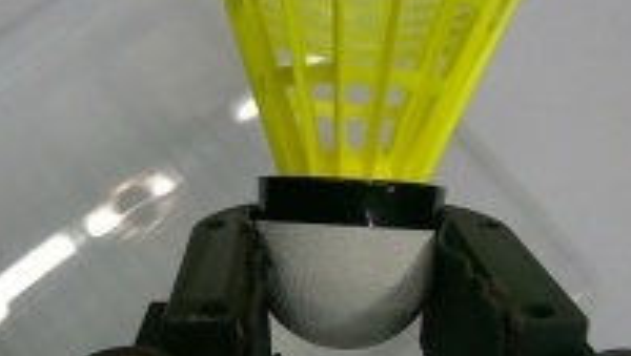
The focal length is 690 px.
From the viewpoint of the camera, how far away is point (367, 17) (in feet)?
0.293

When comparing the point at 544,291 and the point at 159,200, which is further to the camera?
the point at 159,200

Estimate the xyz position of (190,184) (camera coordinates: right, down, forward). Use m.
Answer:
(-0.049, 0.003, 0.266)

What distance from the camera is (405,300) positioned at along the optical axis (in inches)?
3.74

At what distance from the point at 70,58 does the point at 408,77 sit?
22.1 cm

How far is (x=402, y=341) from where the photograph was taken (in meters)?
0.253

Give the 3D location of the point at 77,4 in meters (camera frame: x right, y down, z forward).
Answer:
(-0.099, -0.072, 0.288)

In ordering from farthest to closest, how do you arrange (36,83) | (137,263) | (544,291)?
(36,83) → (137,263) → (544,291)

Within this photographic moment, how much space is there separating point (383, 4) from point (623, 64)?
0.812ft

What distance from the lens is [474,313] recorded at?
8.3 cm

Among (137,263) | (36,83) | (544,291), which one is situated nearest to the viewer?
(544,291)

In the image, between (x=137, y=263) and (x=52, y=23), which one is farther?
(x=52, y=23)

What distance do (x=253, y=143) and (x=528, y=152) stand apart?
0.365 ft

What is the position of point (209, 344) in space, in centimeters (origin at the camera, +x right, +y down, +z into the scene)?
(-1.2, 1.8, 7.3)

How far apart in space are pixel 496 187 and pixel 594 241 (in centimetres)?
4.4

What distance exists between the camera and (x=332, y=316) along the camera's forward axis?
0.094 m

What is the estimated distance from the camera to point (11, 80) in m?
0.274

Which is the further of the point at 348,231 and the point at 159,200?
the point at 159,200

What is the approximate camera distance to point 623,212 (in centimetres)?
28.0

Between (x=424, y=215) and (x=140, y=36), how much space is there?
219mm

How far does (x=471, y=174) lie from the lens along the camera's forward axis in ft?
0.915

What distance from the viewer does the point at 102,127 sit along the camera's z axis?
0.888ft

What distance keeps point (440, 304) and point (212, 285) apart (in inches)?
1.31
